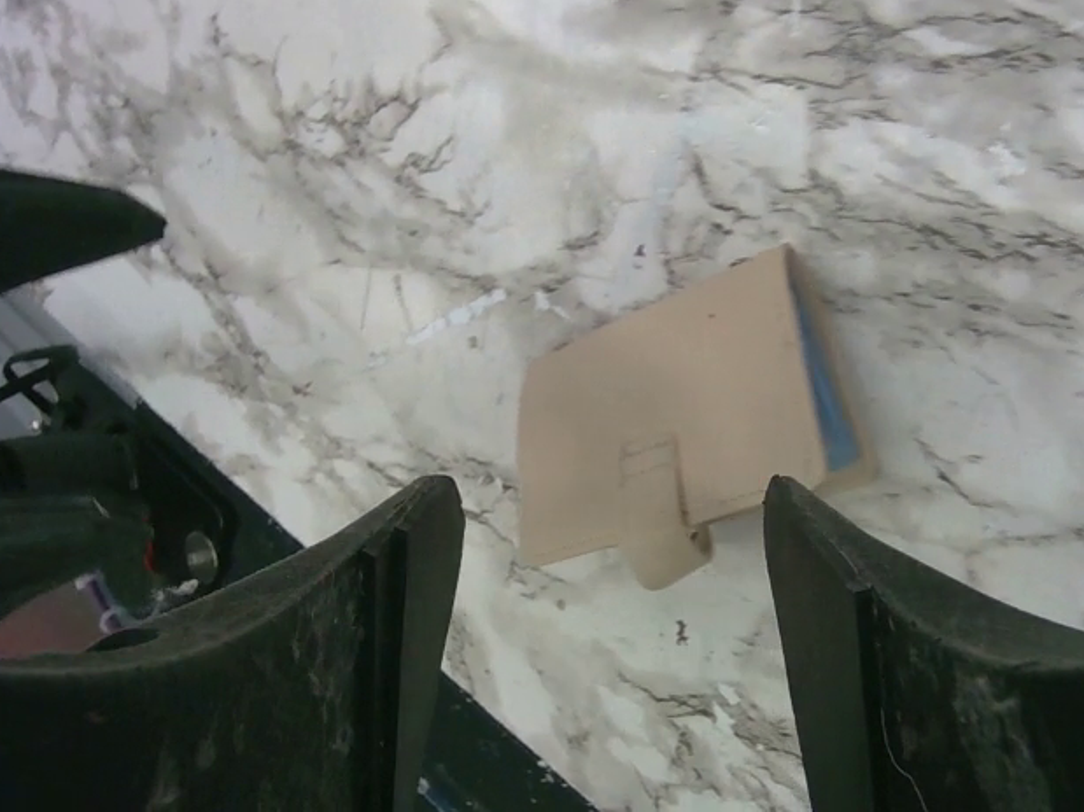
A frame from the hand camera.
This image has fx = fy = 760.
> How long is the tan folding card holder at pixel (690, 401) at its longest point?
About 110 mm.
